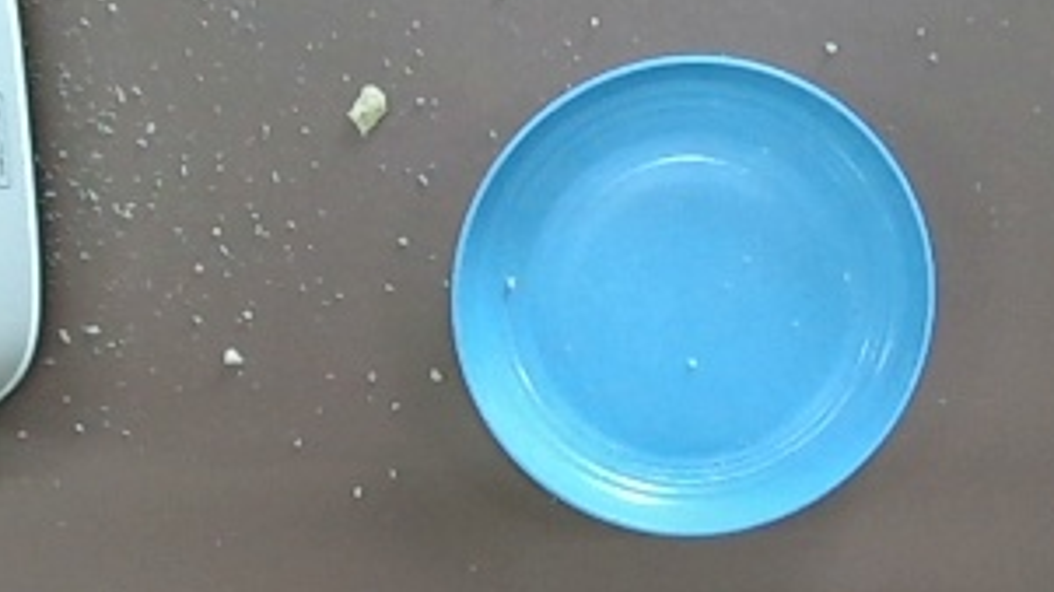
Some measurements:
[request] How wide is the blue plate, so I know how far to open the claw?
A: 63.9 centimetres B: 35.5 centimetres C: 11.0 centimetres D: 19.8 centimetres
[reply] D
